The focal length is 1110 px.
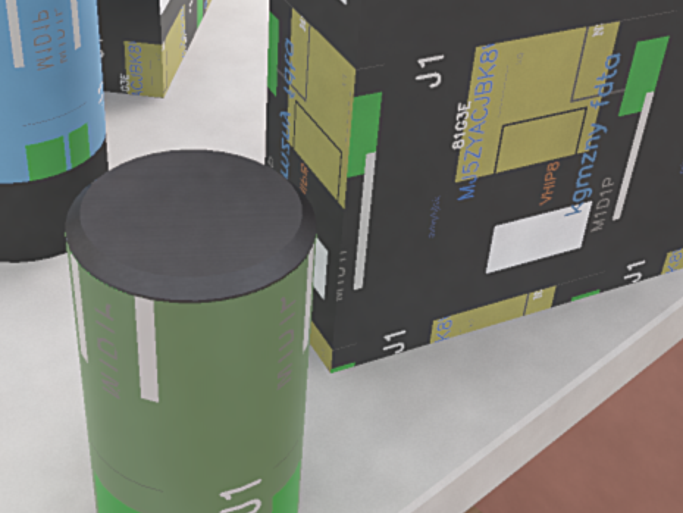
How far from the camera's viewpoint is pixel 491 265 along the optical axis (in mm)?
427

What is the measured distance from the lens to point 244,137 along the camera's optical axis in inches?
21.73

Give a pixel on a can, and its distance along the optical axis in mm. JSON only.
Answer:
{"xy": [193, 357], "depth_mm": 280}

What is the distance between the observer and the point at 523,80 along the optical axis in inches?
14.87

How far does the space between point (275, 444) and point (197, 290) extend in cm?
6.7

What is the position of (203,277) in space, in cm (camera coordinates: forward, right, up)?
(26.9, -3.4, -0.5)

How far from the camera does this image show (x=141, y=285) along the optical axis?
0.882ft

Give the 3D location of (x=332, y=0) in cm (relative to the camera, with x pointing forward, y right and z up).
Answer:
(34.6, -0.3, 7.9)

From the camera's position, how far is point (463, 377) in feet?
1.395

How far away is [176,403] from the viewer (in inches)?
11.39

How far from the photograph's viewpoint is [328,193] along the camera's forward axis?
38.3 cm

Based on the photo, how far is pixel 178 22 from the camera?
0.588m
